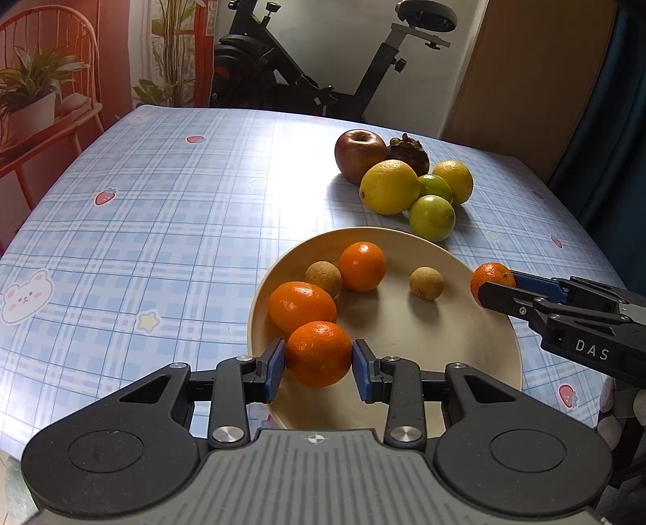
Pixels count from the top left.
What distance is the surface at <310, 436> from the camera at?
Roughly 60 millimetres.
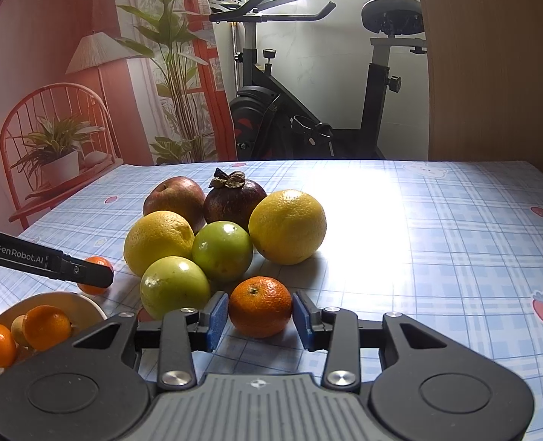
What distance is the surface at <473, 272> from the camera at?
Roughly 172 millimetres.
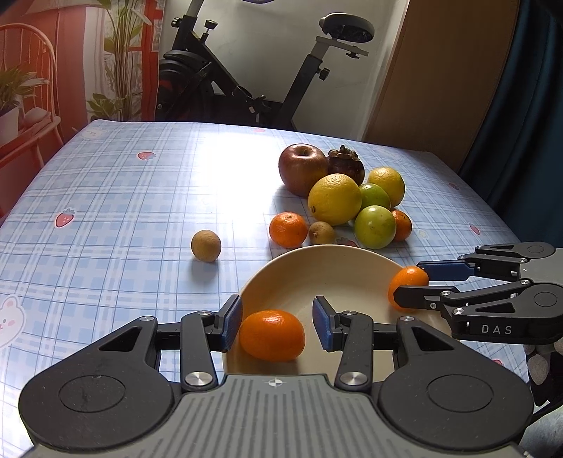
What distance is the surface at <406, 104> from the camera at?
Roughly 583 millimetres.
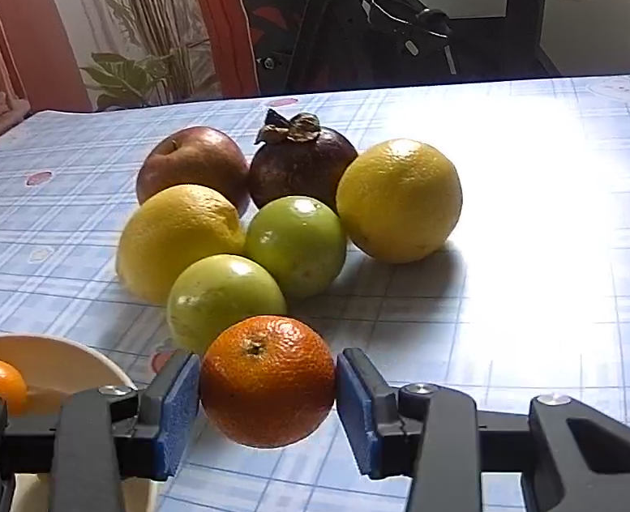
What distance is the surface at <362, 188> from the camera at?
Roughly 262 millimetres.
